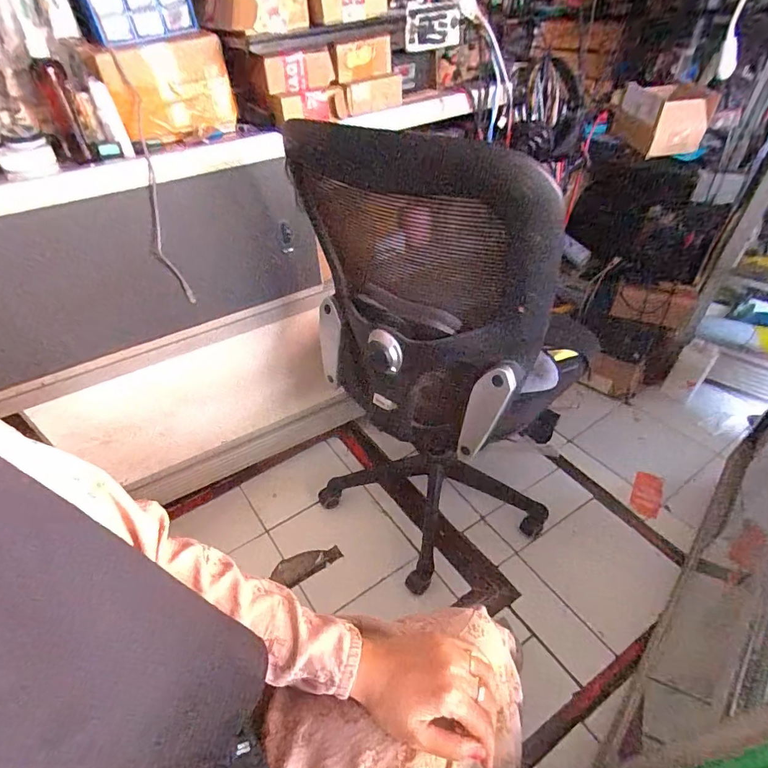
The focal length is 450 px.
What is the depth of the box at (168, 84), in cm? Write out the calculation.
Edge pixels: (82, 61), (220, 43)
Actual size: about 24.1 cm
Size in pixels = sqrt((220 - 82)^2 + (61 - 43)^2) = 139 px
Depth = focal length * actual size / size in pixels = 450 * 24.1 / 139 = 78.0 cm
